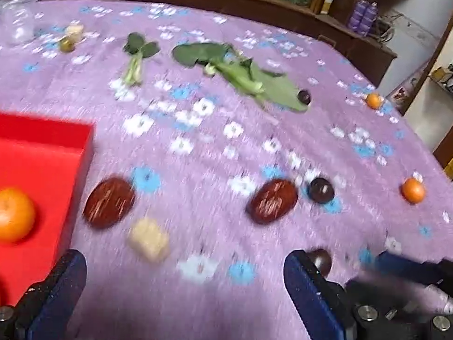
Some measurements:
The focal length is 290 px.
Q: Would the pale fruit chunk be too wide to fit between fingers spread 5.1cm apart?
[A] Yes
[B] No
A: [B] No
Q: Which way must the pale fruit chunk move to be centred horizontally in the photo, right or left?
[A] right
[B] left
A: [A] right
